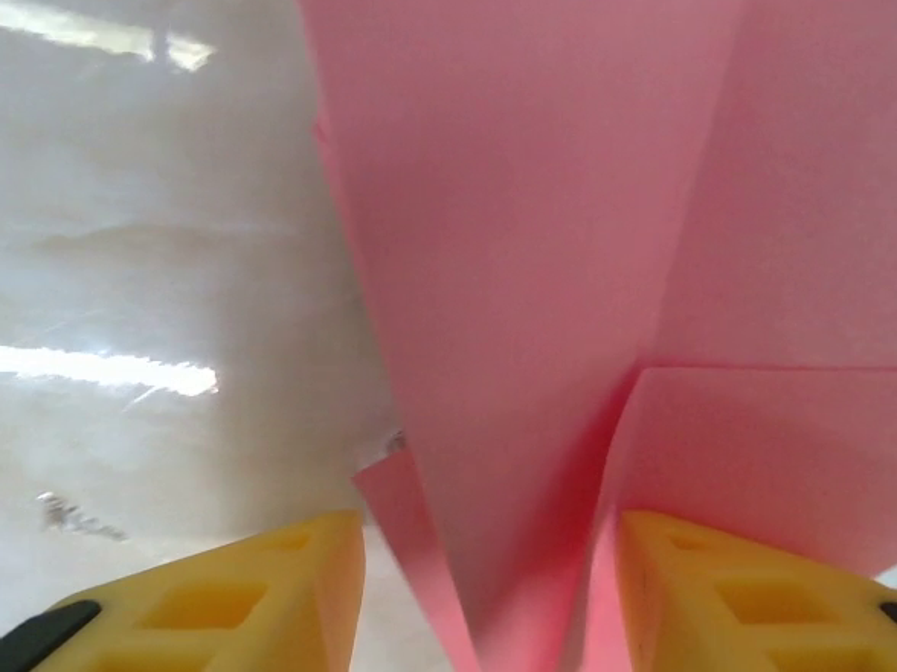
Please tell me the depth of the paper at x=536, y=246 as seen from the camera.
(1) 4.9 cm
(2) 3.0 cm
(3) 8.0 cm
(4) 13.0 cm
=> 3
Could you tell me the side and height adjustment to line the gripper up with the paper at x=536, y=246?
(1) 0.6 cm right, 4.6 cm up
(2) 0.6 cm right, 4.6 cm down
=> 1
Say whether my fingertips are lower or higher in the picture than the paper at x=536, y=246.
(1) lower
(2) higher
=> 1
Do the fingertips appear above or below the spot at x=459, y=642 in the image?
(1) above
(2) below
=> 1
